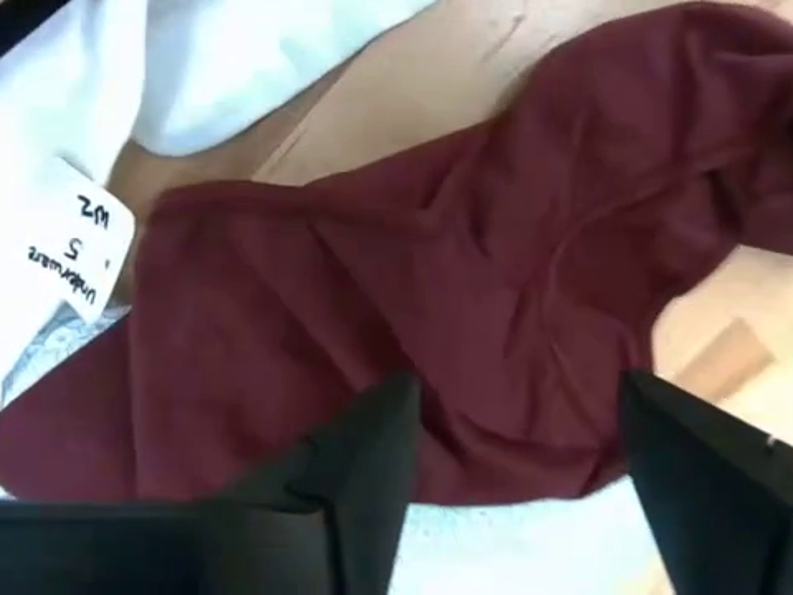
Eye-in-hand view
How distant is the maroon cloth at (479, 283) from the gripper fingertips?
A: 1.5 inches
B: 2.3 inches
B
